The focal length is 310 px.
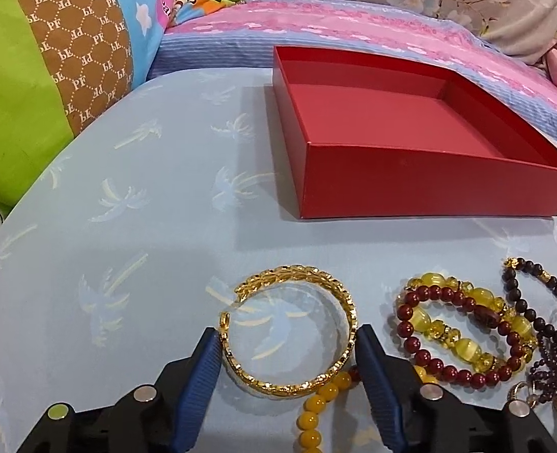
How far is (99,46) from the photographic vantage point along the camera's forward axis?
27.4 centimetres

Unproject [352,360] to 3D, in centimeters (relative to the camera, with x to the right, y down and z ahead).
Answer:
(3.1, 5.6, 12.1)

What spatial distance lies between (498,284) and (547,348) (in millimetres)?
52

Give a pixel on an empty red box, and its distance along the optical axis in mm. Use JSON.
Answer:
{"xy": [434, 185], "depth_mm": 166}

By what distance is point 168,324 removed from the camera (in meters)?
0.131

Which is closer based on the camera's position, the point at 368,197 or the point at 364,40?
the point at 368,197

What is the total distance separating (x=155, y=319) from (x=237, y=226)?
0.228 ft

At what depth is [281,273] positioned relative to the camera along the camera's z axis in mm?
148

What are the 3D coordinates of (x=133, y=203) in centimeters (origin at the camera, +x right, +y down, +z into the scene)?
(-9.4, -1.6, 18.8)

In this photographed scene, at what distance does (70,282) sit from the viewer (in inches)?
5.59

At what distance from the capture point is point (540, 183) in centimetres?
16.8

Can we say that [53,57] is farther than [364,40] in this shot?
No

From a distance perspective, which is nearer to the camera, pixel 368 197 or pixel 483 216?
pixel 368 197

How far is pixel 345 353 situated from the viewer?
0.119 meters

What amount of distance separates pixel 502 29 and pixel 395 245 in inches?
52.35

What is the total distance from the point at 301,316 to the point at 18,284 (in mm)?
167

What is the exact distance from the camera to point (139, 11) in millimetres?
338

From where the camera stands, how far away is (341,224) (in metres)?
0.179

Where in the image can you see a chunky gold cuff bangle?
[286,272]

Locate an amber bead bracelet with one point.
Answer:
(311, 440)
